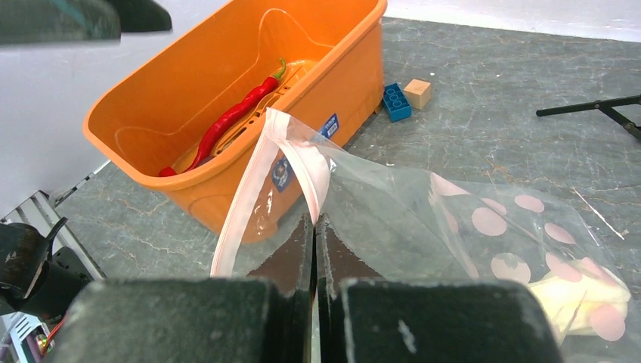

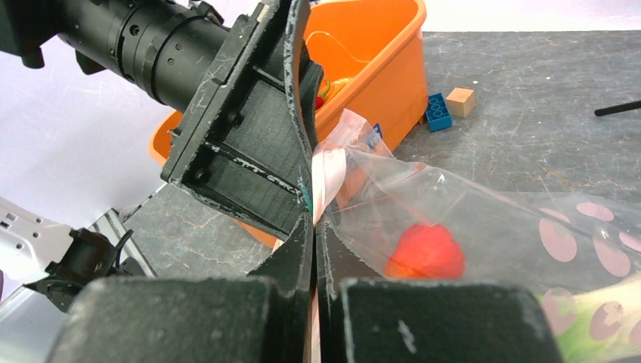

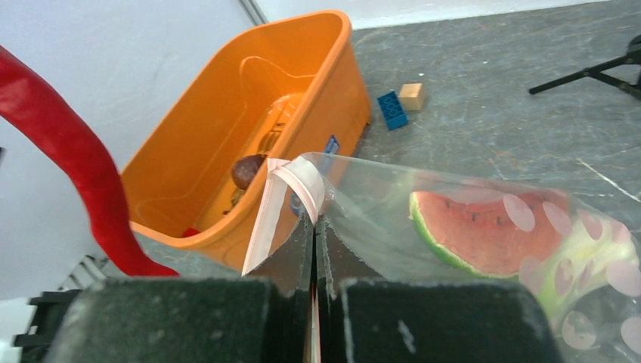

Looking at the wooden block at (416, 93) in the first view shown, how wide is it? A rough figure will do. Approximately 4 centimeters.
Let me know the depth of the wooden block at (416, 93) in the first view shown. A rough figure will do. Depth: 48 centimeters.
